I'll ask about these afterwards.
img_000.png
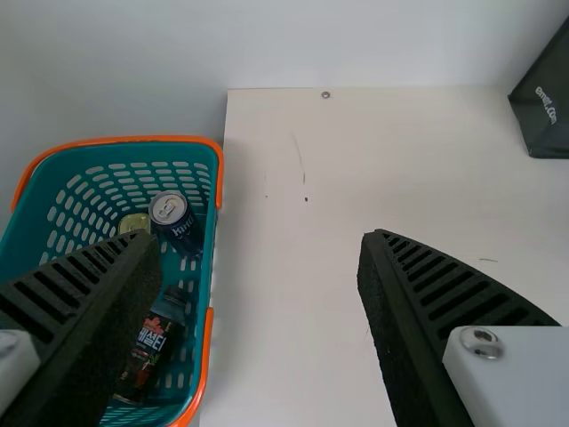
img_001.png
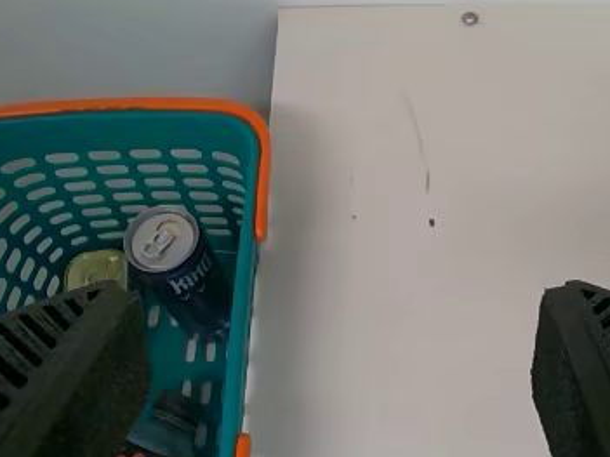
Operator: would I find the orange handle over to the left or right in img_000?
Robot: left
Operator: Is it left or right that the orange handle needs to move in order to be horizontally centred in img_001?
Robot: right
